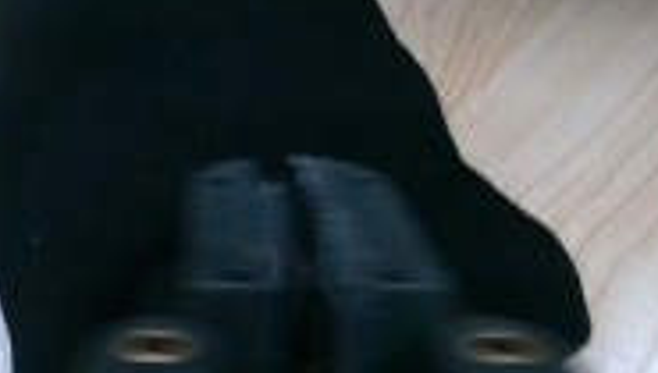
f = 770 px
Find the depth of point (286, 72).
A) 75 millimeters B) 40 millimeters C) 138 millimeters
C)

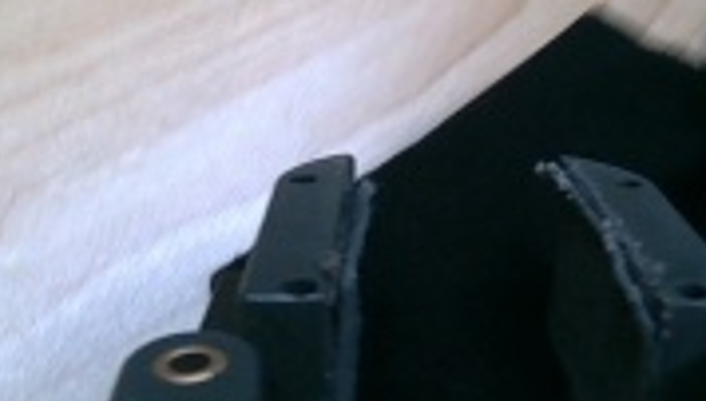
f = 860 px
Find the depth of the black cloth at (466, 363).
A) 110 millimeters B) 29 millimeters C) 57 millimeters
A)

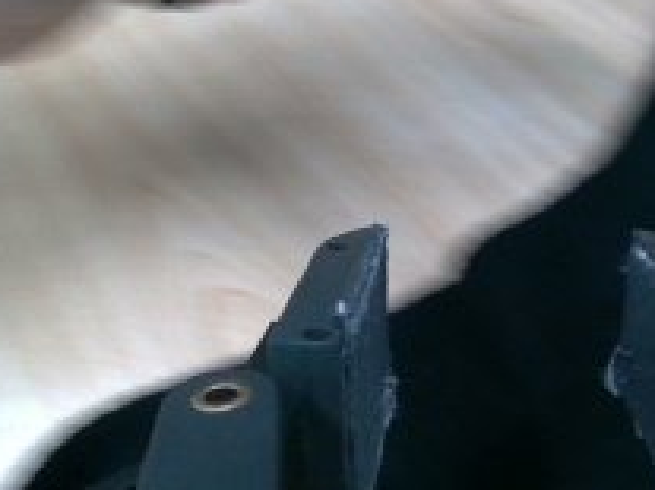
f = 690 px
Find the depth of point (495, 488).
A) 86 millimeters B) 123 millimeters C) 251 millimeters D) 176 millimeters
B)

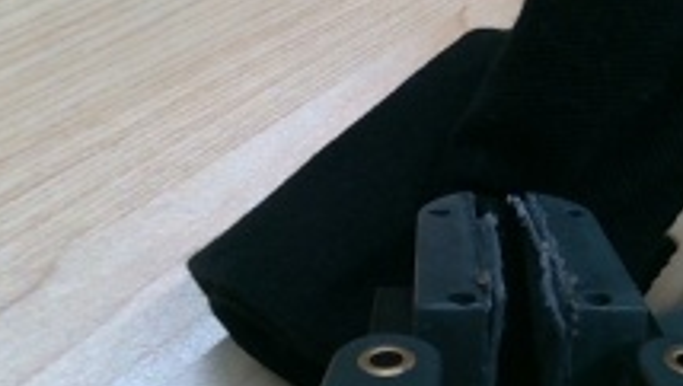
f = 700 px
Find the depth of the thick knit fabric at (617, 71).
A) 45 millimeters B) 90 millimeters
B)

